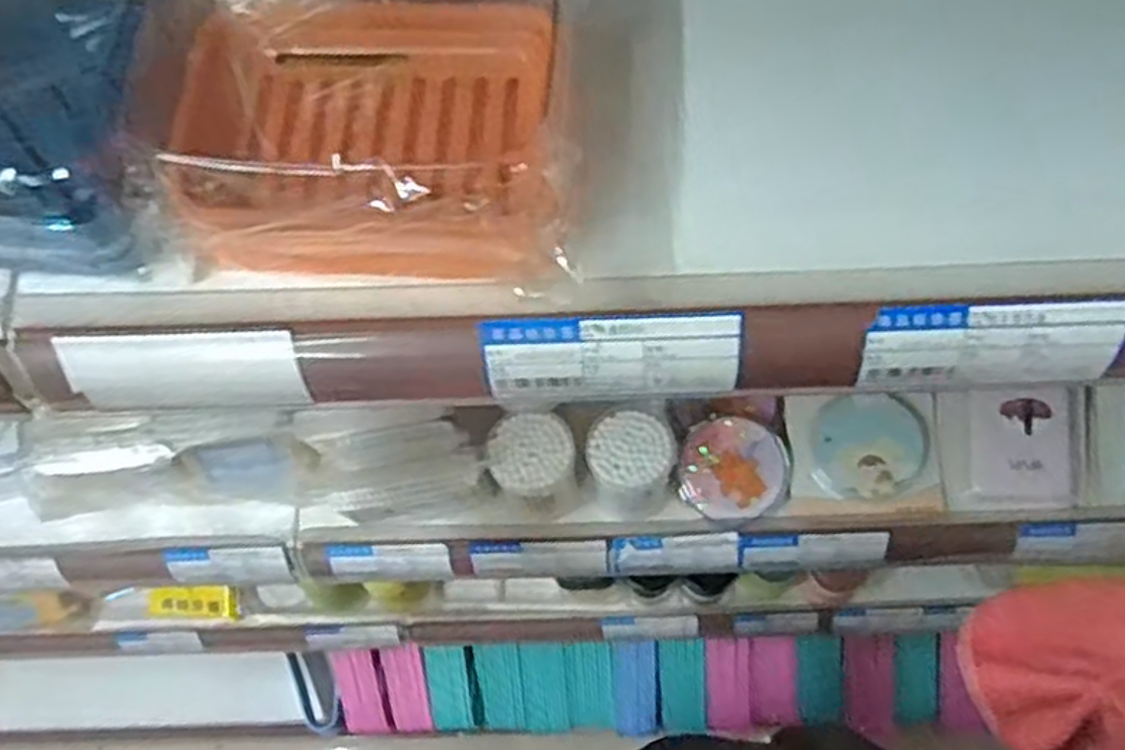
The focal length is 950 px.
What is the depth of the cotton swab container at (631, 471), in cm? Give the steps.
Endpoints: (628, 408), (628, 519)
Actual size ≈ 6.8 cm
Size in pixels = 519 − 408 = 111 px
Distance from the camera = focal length × actual size ÷ size in pixels = 950 × 6.8 ÷ 111 = 58.2 cm
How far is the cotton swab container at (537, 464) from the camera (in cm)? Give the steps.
Endpoints: (541, 411), (541, 516)
Actual size ≈ 6.4 cm
Size in pixels = 516 − 411 = 105 px
Distance from the camera = focal length × actual size ÷ size in pixels = 950 × 6.4 ÷ 105 = 57.9 cm
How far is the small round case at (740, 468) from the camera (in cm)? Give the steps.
Endpoints: (677, 468), (789, 468)
Actual size ≈ 7.3 cm
Size in pixels = 789 − 677 = 112 px
Distance from the camera = focal length × actual size ÷ size in pixels = 950 × 7.3 ÷ 112 = 61.9 cm
